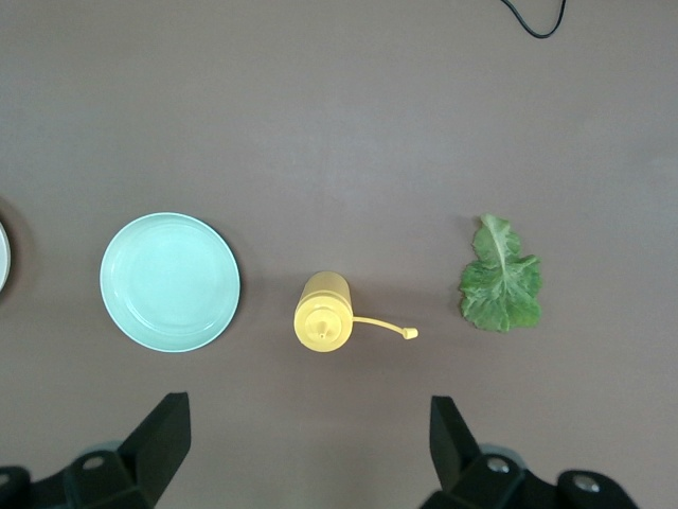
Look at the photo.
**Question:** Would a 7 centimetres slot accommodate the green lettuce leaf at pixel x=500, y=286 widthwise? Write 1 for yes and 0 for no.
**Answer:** 0

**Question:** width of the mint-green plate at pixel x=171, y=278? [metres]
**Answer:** Approx. 0.198 metres.

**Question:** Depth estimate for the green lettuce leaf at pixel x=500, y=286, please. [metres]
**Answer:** Approx. 0.571 metres.

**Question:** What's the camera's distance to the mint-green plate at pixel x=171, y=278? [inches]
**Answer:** Approx. 23.2 inches.

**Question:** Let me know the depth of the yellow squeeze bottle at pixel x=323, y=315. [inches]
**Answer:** Approx. 16.7 inches.

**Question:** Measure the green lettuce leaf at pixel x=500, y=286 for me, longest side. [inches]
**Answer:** Approx. 6.3 inches.

